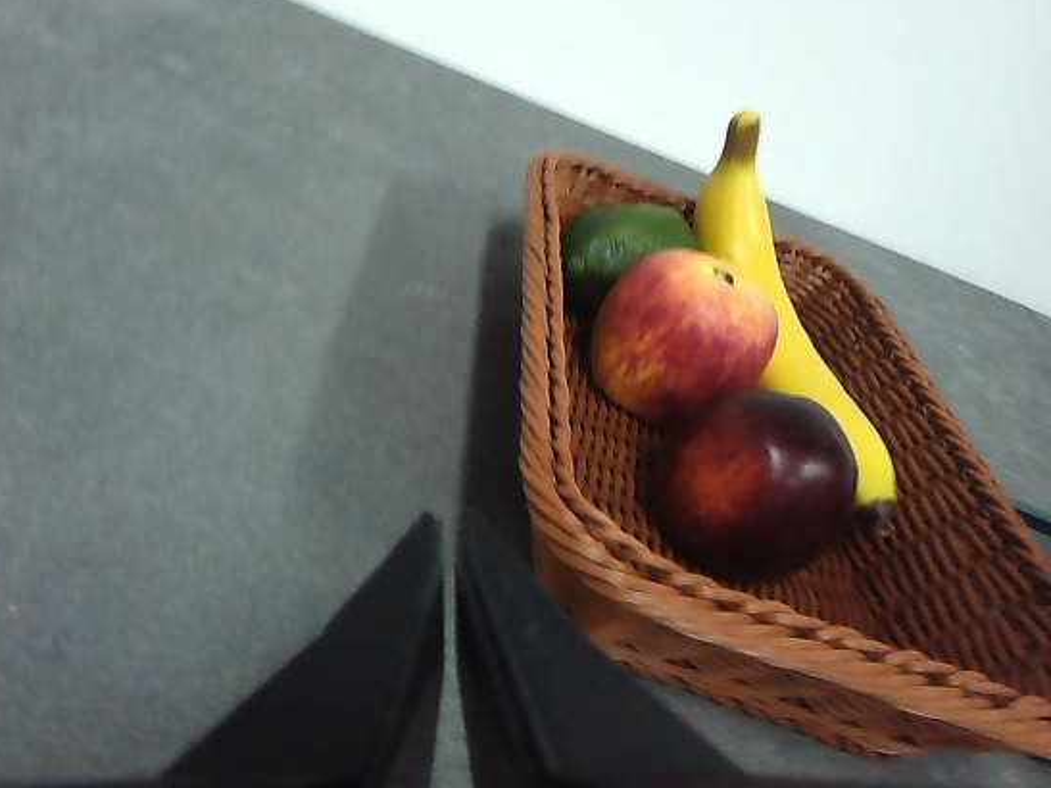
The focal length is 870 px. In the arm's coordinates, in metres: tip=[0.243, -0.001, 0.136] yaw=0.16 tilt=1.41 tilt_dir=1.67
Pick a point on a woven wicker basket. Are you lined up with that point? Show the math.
Woven wicker basket: pixel (727, 644)
Spot straight below the gripper: below the image
Error right in the image ≈ 0.097 m
Error up in the image ≈ 0.058 m
Image right, in the arm's axes = (cos(yaw), sin(yaw)) = (cos(0.16), sin(0.16)) = (0.987, 0.159)
Image up, in the arm's axes = (-sin(yaw), cos(yaw)) = (-0.159, 0.987)
Move = error right × image right + error up × image up = 0.097 × (0.987, 0.159) + 0.058 × (-0.159, 0.987) = (0.087, 0.073) m
Goal = tip + move = (0.243, -0.001) + (0.087, 0.073) = (0.330, 0.072) m
Length of the move = √(0.087² + 0.073²) = 0.114 m
Lined up (within 0.02 m)? 0.114 ≥ 0.02, so no
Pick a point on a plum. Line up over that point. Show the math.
Plum: pixel (757, 479)
Spot straight below the gripper: below the image
Error right in the image ≈ 0.126 m
Error up in the image ≈ 0.126 m
Image right, in the arm's axes = (cos(yaw), sin(yaw)) = (cos(0.16), sin(0.16)) = (0.987, 0.159)
Image up, in the arm's axes = (-sin(yaw), cos(yaw)) = (-0.159, 0.987)
Move = error right × image right + error up × image up = 0.126 × (0.987, 0.159) + 0.126 × (-0.159, 0.987) = (0.104, 0.144) m
Goal = tip + move = (0.243, -0.001) + (0.104, 0.144) = (0.347, 0.143) m
Length of the move = √(0.104² + 0.144²) = 0.178 m
Lined up already (within 0.02 m)? 0.178 ≥ 0.02, so no
